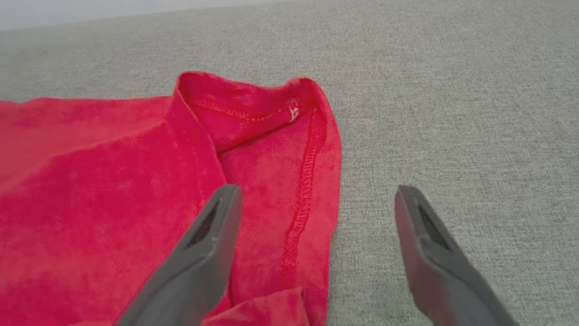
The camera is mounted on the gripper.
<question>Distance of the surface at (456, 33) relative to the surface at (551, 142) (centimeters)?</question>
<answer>I'd say 12.0 centimeters.</answer>
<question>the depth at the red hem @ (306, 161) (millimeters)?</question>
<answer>I'd say 186 millimeters.</answer>
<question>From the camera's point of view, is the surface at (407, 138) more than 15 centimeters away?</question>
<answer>Yes</answer>
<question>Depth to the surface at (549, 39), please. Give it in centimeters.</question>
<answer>That's 25.3 centimeters.</answer>
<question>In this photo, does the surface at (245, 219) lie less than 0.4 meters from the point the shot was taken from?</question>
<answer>Yes</answer>
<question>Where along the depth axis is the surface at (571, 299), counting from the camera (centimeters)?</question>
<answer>About 13.5 centimeters.</answer>
